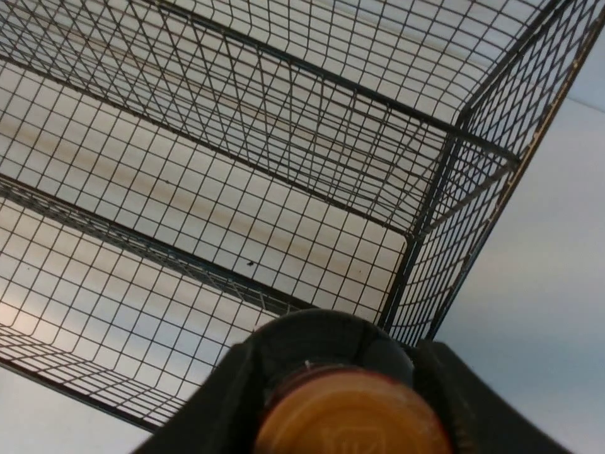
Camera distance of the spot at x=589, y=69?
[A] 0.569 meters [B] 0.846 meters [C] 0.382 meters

[C] 0.382 meters

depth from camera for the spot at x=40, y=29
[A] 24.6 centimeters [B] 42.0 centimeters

[B] 42.0 centimeters

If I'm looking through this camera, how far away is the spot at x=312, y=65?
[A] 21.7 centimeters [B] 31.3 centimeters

[A] 21.7 centimeters

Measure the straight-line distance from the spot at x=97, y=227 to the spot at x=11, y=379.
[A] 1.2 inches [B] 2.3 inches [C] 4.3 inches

[C] 4.3 inches

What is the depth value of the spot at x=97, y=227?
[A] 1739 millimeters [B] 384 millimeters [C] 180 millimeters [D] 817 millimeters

[B] 384 millimeters

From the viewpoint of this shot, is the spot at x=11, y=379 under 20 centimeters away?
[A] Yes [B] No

[B] No

